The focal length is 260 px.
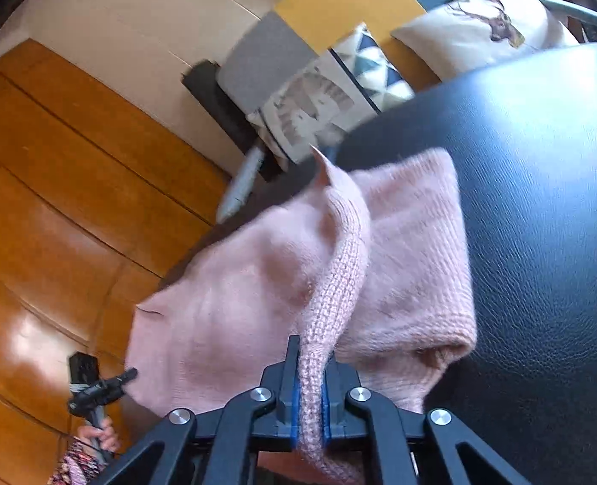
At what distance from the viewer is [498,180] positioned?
0.153m

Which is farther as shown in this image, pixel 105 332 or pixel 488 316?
pixel 105 332

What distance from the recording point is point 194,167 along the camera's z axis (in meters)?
1.345

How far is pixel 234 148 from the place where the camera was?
1386mm

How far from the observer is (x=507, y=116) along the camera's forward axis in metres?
0.168

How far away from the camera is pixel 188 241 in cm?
118.6

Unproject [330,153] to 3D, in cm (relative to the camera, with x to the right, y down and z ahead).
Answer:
(4.1, -11.8, 33.1)

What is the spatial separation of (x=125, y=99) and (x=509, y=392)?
1806 millimetres

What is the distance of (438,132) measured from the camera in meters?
0.229

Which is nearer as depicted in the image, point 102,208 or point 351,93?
point 351,93

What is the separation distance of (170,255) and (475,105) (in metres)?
1.191

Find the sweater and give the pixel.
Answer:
[247,299]

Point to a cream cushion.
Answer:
(485, 27)

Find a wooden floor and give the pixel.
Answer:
(59,188)

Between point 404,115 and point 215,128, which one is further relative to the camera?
point 215,128

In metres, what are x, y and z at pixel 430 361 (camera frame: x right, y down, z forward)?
(0.059, 0.052, 0.098)

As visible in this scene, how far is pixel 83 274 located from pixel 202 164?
887 millimetres

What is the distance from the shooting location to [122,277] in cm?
90.5

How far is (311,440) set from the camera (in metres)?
0.068

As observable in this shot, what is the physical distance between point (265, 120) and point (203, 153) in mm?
726
